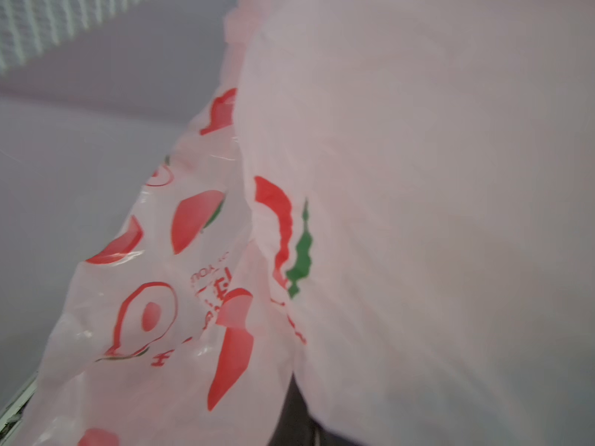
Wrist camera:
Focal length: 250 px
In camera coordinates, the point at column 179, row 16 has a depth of 28.1 cm.
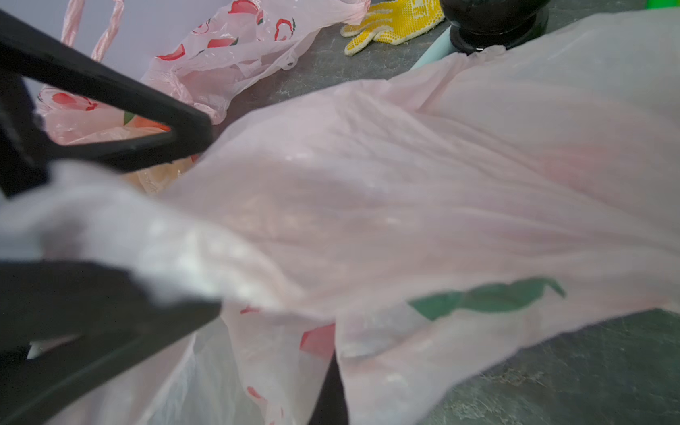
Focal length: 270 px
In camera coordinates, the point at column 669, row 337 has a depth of 16.6 cm.
